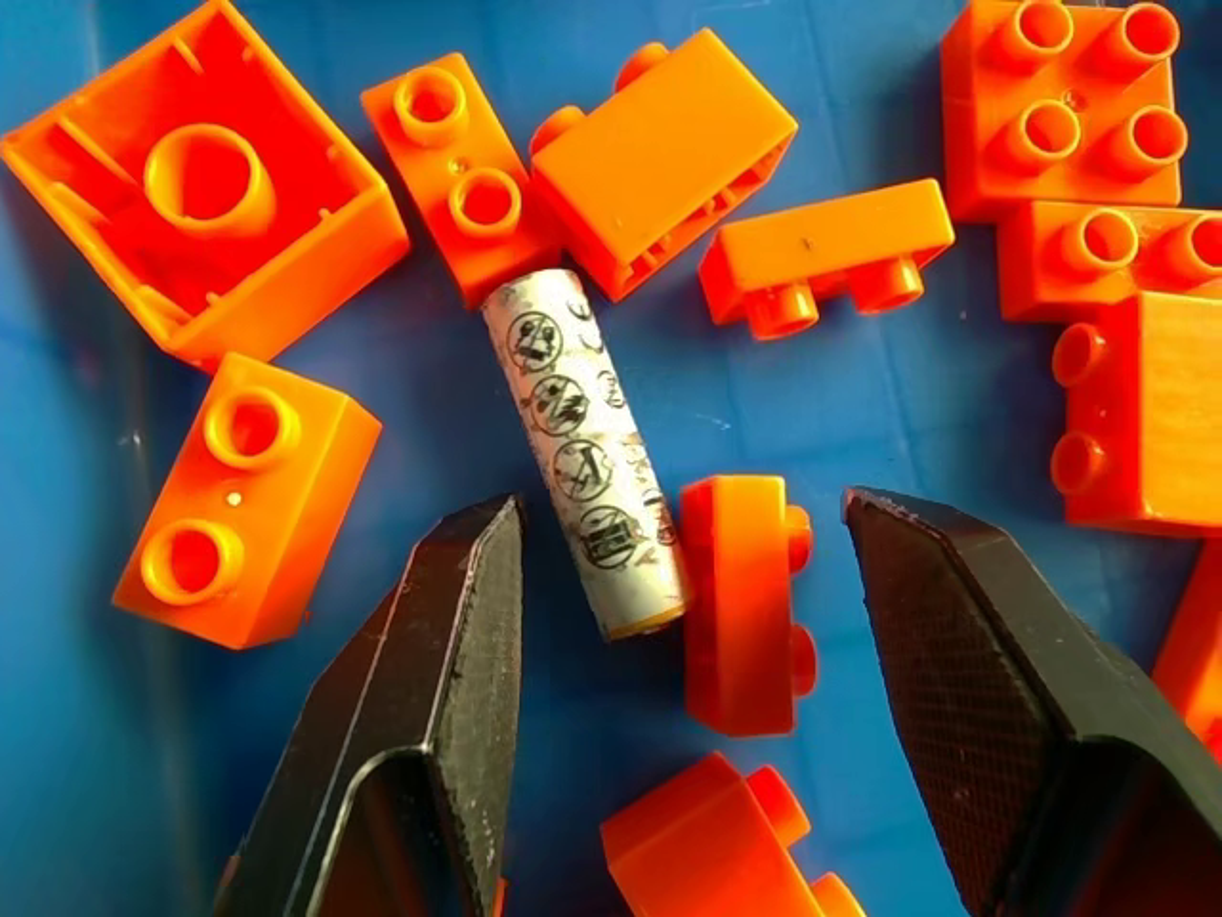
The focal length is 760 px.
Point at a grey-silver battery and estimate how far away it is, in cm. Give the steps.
Position in the image: (581, 451)
Opposite edges: (523, 275), (655, 627)
Size in the image = sqrt((655 - 523)^2 + (627 - 275)^2) = 376 px
Actual size ≈ 4.7 cm
Distance from the camera = focal length * actual size / size in the image = 760 * 4.7 / 376 = 9.5 cm
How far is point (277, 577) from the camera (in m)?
0.08
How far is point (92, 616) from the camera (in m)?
0.09
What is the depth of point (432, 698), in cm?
6.3
